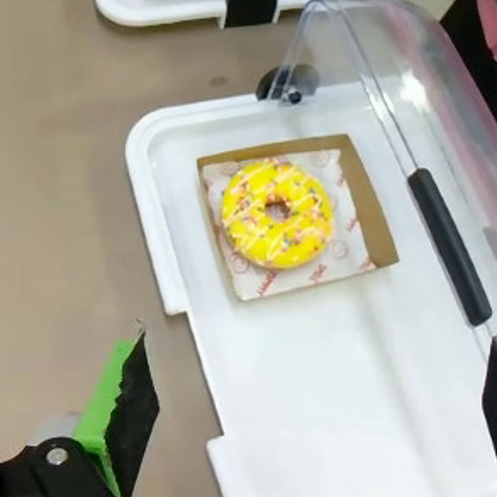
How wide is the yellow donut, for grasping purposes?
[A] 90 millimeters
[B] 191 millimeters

[A]

